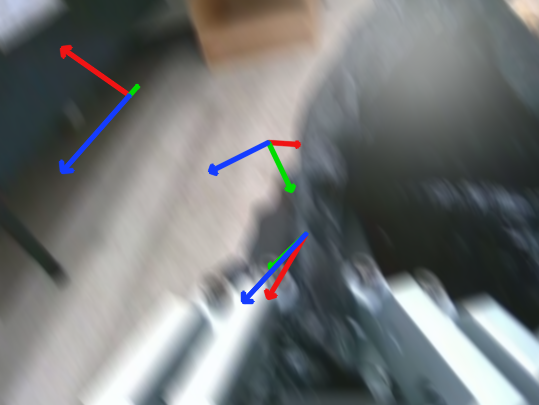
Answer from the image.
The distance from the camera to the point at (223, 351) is 7 centimetres.
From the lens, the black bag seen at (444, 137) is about 18 centimetres away.
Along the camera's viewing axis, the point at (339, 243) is 10 centimetres out.
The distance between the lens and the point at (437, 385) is 7 centimetres.
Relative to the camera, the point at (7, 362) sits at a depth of 55 centimetres.
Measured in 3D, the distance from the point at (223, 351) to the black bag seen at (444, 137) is 17 centimetres.
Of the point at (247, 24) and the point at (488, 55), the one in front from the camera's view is the point at (488, 55).
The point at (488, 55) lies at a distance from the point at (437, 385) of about 14 centimetres.
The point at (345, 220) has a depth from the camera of 12 centimetres.
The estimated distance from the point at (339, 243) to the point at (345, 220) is 2 centimetres.
